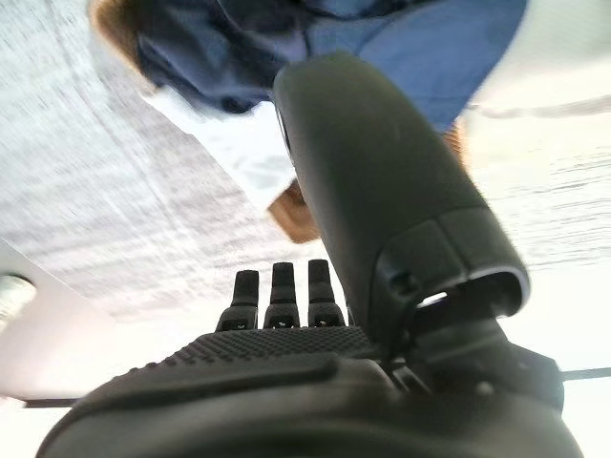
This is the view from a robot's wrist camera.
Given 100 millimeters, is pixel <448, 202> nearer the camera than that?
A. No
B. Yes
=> B
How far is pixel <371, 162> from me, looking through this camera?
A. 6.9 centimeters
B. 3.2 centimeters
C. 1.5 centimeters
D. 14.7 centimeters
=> A
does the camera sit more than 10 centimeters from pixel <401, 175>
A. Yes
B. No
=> B
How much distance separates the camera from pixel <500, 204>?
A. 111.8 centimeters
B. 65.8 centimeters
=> B
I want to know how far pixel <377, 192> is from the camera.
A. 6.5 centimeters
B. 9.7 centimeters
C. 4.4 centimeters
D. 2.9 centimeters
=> A
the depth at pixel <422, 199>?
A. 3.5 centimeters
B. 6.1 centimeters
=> B
